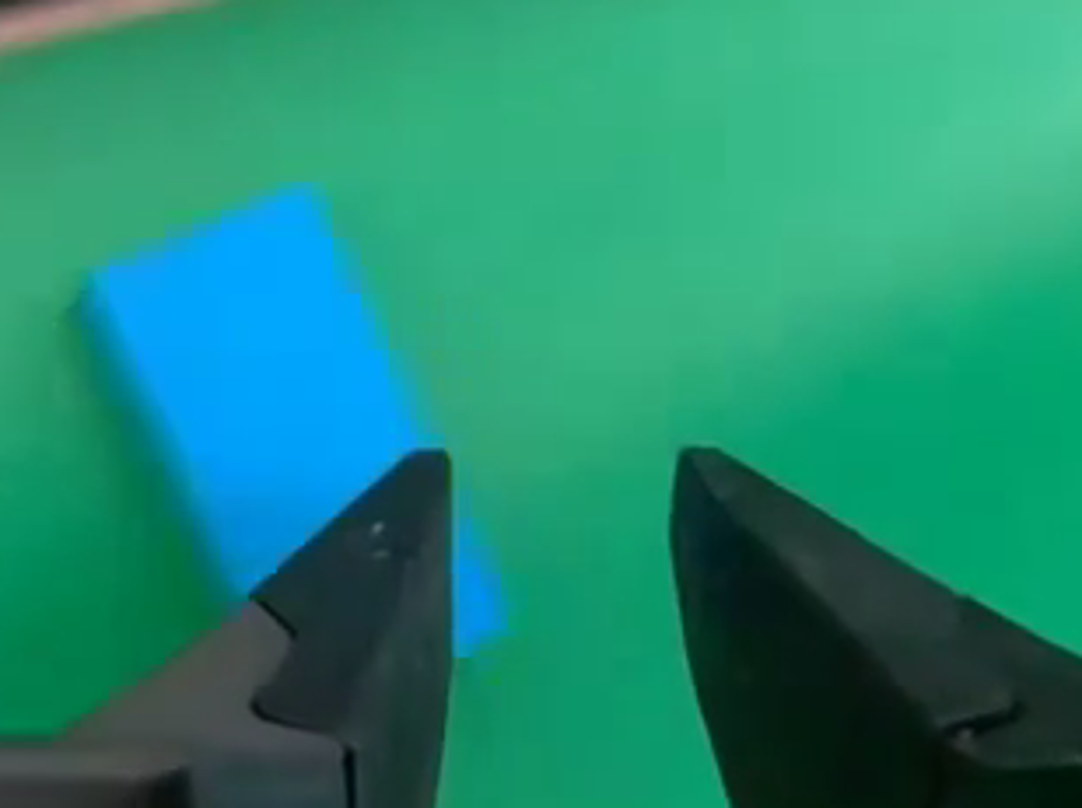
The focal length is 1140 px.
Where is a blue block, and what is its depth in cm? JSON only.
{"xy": [260, 390], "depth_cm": 12.9}
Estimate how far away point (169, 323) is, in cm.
12.6
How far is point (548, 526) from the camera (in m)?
0.146
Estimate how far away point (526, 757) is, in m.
0.140
